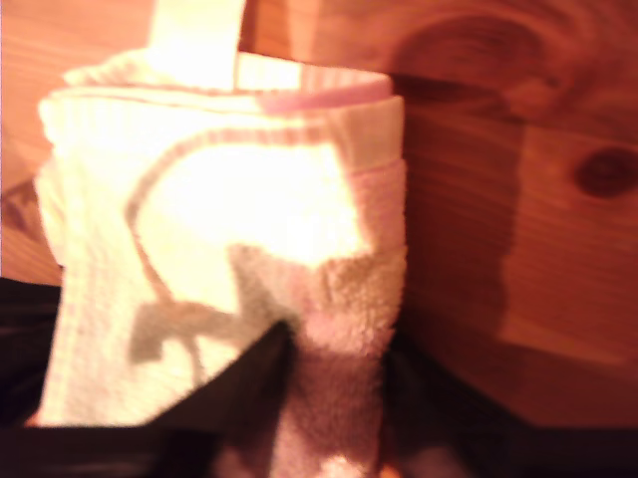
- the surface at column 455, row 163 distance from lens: 11.2 cm
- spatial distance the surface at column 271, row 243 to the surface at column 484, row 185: 5.4 cm
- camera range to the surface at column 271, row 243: 11.6 cm
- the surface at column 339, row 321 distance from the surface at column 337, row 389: 1.9 cm
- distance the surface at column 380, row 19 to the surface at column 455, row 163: 4.0 cm
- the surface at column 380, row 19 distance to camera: 11.3 cm
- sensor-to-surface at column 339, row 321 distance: 11.1 cm
